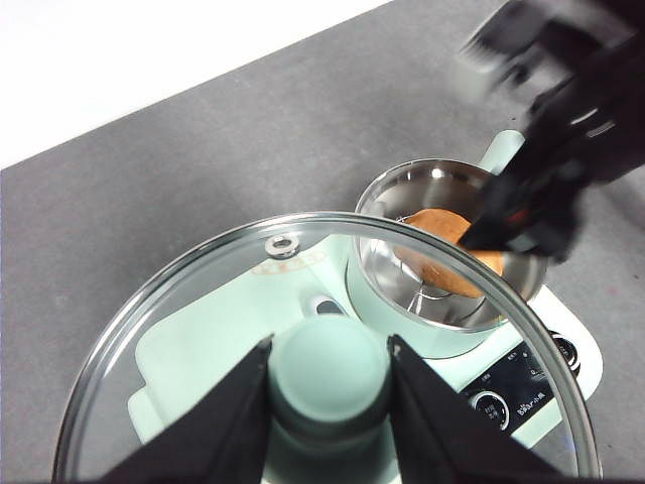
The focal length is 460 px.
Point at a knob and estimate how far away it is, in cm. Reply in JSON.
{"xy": [487, 402], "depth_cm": 37.7}
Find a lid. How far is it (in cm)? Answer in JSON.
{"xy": [324, 405], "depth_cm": 10.2}
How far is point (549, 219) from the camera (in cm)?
27.1
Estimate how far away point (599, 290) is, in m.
0.512
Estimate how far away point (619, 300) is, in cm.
50.7
